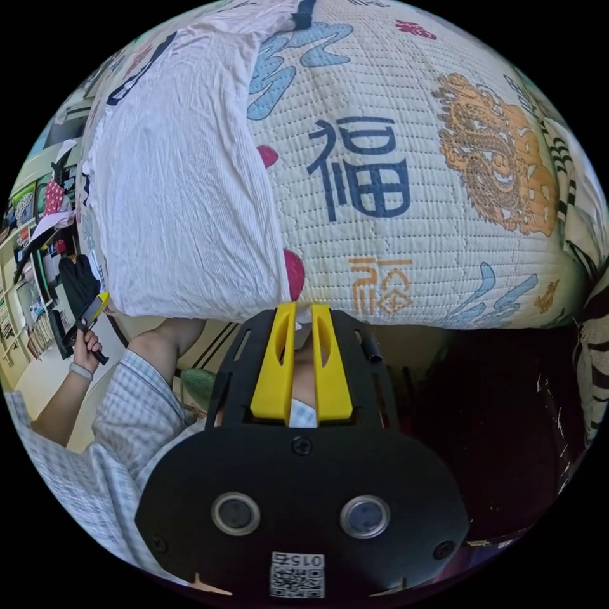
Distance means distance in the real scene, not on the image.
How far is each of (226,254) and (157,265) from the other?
136 mm

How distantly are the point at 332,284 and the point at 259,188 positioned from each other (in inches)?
3.87

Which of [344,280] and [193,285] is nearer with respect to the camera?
[344,280]

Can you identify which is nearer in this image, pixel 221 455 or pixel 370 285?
pixel 221 455

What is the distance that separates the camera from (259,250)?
14.7 centimetres

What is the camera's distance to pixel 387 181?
94 mm

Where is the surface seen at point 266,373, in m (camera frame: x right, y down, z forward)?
(-0.017, 0.027, 0.072)

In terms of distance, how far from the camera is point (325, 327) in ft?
0.319

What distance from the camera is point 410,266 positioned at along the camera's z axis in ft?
0.387

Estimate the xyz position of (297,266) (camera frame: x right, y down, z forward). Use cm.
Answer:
(-0.6, -3.6, 14.5)

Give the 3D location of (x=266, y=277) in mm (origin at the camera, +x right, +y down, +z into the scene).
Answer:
(-35, -29, 159)

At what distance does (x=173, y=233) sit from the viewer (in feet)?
0.536

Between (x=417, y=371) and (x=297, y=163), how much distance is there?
95.7 cm

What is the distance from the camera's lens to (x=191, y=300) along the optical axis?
0.718ft

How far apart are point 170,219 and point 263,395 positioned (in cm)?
21.6

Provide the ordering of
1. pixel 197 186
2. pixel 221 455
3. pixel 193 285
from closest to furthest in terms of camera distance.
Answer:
pixel 221 455 → pixel 197 186 → pixel 193 285

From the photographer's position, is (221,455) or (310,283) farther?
(310,283)

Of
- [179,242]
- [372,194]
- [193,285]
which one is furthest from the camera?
[193,285]

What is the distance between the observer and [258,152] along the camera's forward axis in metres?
0.104

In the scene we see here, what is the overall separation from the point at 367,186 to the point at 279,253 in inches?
3.35

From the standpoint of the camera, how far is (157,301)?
0.244 meters

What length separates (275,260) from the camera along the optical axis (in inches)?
5.80

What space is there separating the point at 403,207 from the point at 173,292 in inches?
11.30
